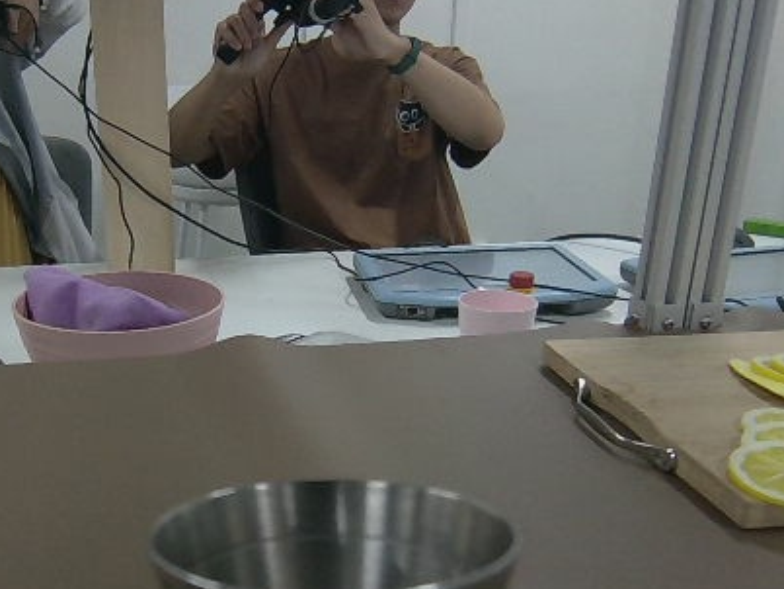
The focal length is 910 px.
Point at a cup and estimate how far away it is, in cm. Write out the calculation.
Pixel: (484, 309)
Opposite edges: (459, 312), (535, 312)
Apparent size = 535 - 459 = 76 px
Actual size ≈ 7.0 cm
Distance = focal length · actual size / apparent size = 910 · 7.0 / 76 = 83.8 cm
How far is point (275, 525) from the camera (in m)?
0.197
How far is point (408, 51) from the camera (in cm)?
144.5
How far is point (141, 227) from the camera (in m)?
1.232
